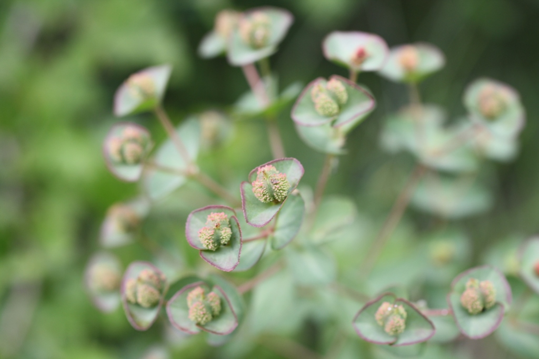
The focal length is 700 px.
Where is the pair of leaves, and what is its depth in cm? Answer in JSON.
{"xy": [377, 331], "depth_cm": 11.4}
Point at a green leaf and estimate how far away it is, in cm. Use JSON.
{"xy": [173, 161], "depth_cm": 14.2}
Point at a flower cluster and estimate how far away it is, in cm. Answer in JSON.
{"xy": [129, 146], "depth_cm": 12.8}
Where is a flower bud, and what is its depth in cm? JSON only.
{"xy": [216, 231], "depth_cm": 11.0}
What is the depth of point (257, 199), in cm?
11.0
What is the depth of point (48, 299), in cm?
20.7
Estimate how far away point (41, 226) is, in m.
0.21
